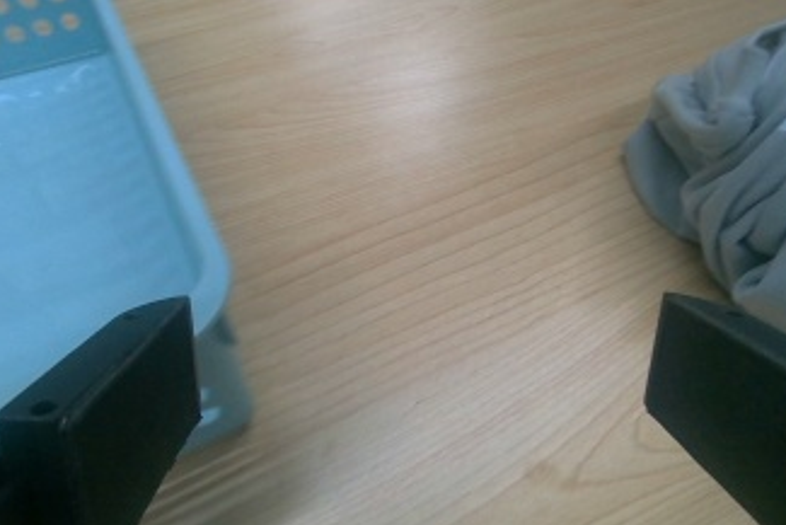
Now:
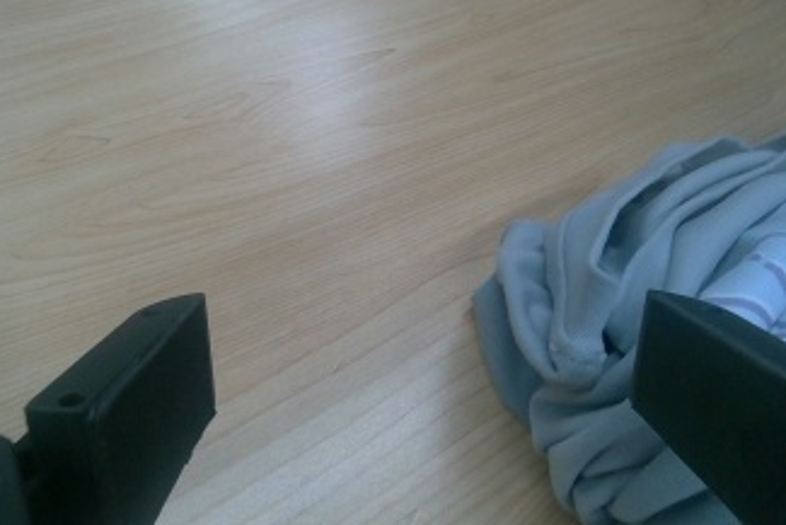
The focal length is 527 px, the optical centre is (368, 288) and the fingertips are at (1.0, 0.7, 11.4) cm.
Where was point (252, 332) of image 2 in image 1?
[450, 163]
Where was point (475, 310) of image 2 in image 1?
[625, 155]
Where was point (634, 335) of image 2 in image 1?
[775, 107]
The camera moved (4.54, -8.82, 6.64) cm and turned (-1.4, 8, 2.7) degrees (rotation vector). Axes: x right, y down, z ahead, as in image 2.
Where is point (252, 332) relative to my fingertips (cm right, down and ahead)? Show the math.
Match in image 1: (450, 163)
Lens distortion: small
Without the rotation = (450, 163) rotated by (1.4, -8, -2.7) degrees = (370, 149)
Shift in y = 149 − 332 = -183 px
Pixels from centre = 149 − 288 = -139 px
Depth = (focal length × move down − pixels from centre × move ahead) ÷ shift = (527 × (-8.82) − (-139) × 6.64) ÷ (-183) = (-4648.14 − (-922.96)) ÷ (-183) = -3725.18 ÷ (-183) = 20.4 cm
Right of the camera = (x − centre x) × depth ÷ focal length = (252 − 368) × 20.4 ÷ 527 = -4.5 cm
Down from the camera = (y − centre y) × depth ÷ focal length = (332 − 288) × 20.4 ÷ 527 = 1.7 cm
From the fingertips = (right, down, depth) − fingertips = (-4.5, 1.7, 20.4) − (1.0, 0.7, 11.4) = (-5.5, 1.0, 9.0) cm
Would the fingertips close on that exact spot? no
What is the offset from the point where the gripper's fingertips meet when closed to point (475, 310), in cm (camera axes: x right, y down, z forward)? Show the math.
Match in image 1: (625, 155)
Lens distortion: small
Without the rotation = (625, 155) rotated by (1.4, -8, -2.7) degrees = (534, 139)
Shift in y = 139 − 310 = -171 px
Pixels from centre = 139 − 288 = -149 px
Depth = (focal length × move down − pixels from centre × move ahead) ÷ shift = (527 × (-8.82) − (-149) × 6.64) ÷ (-171) = (-4648.14 − (-989.36)) ÷ (-171) = -3658.78 ÷ (-171) = 21.4 cm
Right of the camera = (x − centre x) × depth ÷ focal length = (475 − 368) × 21.4 ÷ 527 = 4.3 cm
Down from the camera = (y − centre y) × depth ÷ focal length = (310 − 288) × 21.4 ÷ 527 = 0.9 cm
From the fingertips = (right, down, depth) − fingertips = (4.3, 0.9, 21.4) − (1.0, 0.7, 11.4) = (3.3, 0.2, 10.0) cm
Would the fingertips close on that exact spot? no
